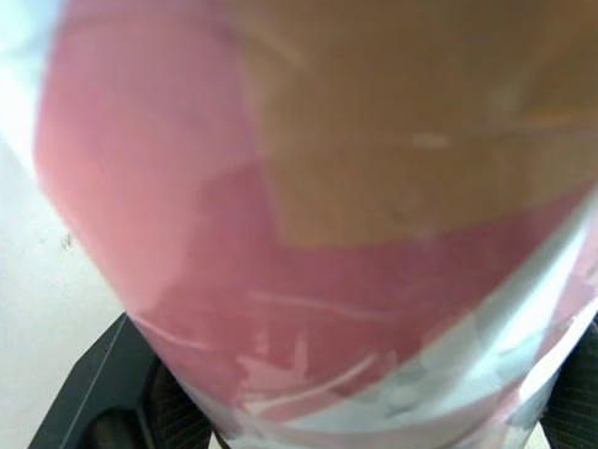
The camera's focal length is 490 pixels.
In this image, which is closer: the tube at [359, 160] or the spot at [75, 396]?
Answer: the tube at [359, 160]
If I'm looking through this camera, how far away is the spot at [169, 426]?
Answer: 6.9 centimeters
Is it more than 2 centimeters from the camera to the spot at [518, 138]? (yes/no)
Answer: yes
